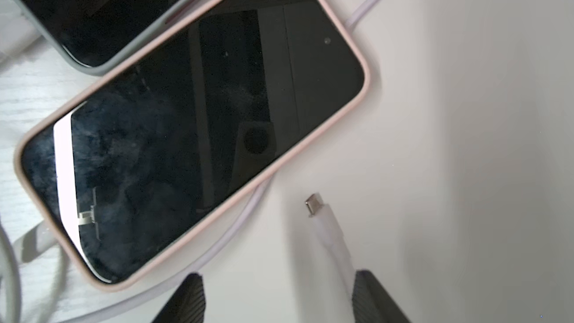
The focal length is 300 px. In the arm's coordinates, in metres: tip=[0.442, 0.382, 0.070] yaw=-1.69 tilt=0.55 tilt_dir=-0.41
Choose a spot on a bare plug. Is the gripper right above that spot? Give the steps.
Bare plug: at (313, 203)
Where the gripper would land: (264, 236)
Offset right in the image ≈ 0.026 m
Offset up in the image ≈ 0.014 m
Image right, in the arm's axes = (cos(yaw), sin(yaw)) = (cos(-1.69), sin(-1.69)) = (-0.119, -0.993)
Image up, in the arm's axes = (-sin(yaw), cos(yaw)) = (0.993, -0.119)
Move = offset right × image right + offset up × image up = 0.026 × (-0.119, -0.993) + 0.014 × (0.993, -0.119) = (0.011, -0.027) m
Target = tip + move = (0.442, 0.382) + (0.011, -0.027) = (0.453, 0.355) m
Length of the move = √(0.011² + (-0.027)²) = 0.029 m
Lined up (within 0.02 m)? 0.029 ≥ 0.02, so no
